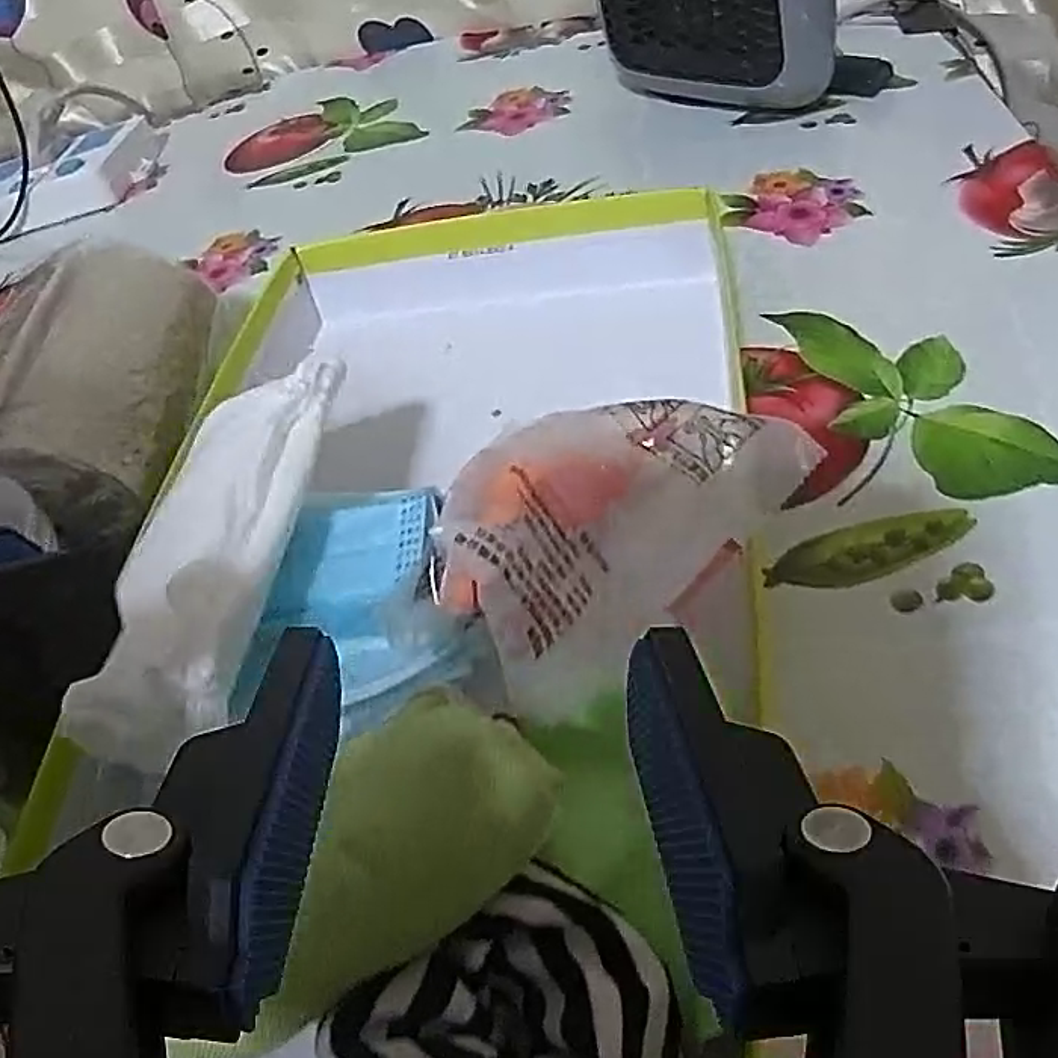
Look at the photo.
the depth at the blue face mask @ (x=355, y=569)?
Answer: Close to 18.9 cm.
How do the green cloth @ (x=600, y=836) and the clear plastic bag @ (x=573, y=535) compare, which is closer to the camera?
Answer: Pretty sure it's the green cloth.
